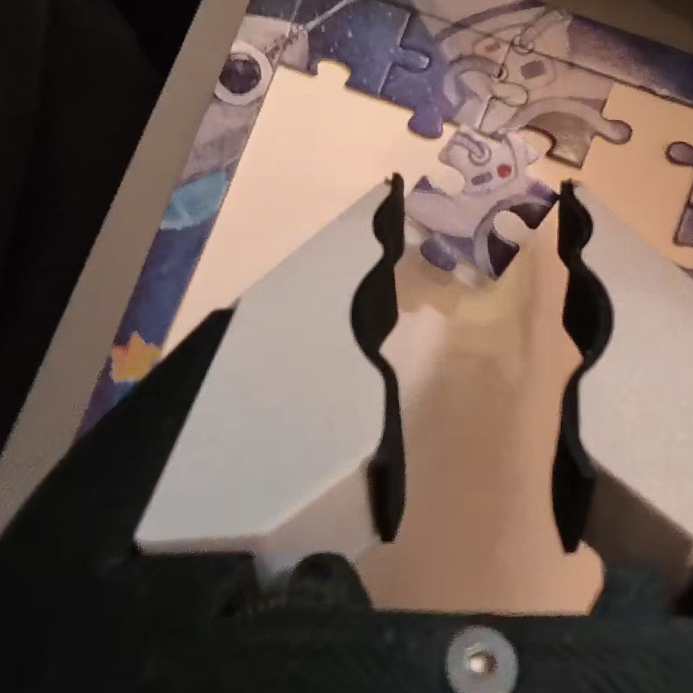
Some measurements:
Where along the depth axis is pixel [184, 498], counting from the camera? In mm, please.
76 mm.
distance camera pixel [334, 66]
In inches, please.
6.8 in.
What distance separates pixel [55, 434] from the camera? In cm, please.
20.4 cm.
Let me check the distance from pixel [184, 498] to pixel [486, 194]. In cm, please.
12.2 cm.
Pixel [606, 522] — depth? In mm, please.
71 mm.
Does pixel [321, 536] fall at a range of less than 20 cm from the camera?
Yep.
